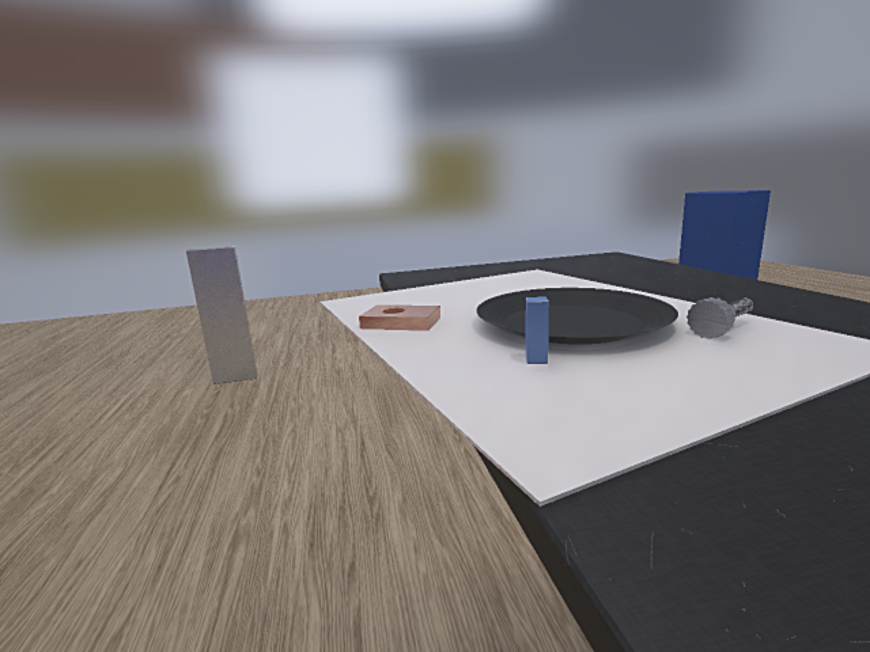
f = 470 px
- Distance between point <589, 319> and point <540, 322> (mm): 150
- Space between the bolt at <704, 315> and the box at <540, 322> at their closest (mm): 157
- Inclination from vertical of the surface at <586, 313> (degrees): 90
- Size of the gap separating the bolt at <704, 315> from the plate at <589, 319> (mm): 7
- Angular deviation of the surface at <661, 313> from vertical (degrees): 61
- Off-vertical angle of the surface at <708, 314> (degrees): 0
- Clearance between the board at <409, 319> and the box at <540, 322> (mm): 136
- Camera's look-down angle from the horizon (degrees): 17
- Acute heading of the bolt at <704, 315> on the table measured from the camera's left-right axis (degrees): 34
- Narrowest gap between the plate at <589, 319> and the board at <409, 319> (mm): 49
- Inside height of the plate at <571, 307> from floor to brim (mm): 16
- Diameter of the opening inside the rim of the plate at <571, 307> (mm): 209
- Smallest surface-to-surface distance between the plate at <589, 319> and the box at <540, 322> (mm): 9
